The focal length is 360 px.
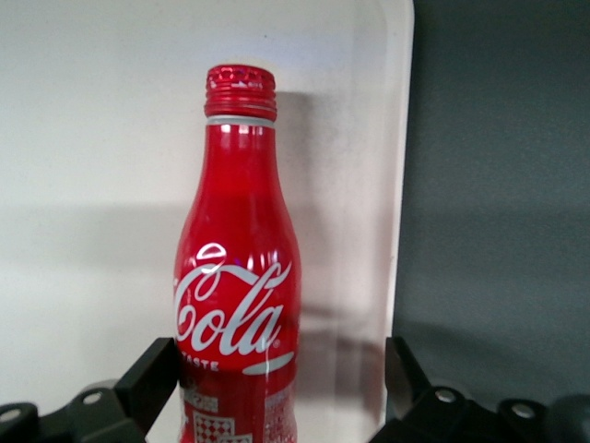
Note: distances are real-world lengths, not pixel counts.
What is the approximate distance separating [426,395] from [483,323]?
0.098 metres

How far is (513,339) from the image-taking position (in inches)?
6.87

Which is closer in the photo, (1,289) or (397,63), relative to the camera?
(397,63)

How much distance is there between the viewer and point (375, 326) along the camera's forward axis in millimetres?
181

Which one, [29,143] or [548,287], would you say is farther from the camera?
[29,143]

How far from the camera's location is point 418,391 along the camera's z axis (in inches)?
4.10

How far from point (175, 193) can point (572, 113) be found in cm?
19.6

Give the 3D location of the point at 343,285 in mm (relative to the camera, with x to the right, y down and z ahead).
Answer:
(22, 32, 181)

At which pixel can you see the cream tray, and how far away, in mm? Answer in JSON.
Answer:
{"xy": [100, 120], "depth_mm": 189}

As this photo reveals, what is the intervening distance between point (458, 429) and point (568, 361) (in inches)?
5.16

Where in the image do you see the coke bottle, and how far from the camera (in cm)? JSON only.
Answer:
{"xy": [237, 285], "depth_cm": 12.6}

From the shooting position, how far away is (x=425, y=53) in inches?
6.57

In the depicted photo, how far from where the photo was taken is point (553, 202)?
166 mm

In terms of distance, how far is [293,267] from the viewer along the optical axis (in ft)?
0.461

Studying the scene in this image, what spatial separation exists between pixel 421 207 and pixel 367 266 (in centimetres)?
3.9

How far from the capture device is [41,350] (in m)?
0.207

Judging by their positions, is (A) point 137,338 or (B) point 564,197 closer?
(B) point 564,197

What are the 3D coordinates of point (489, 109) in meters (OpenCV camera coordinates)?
(0.090, -0.053, 0.166)

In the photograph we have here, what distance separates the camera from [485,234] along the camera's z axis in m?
0.171
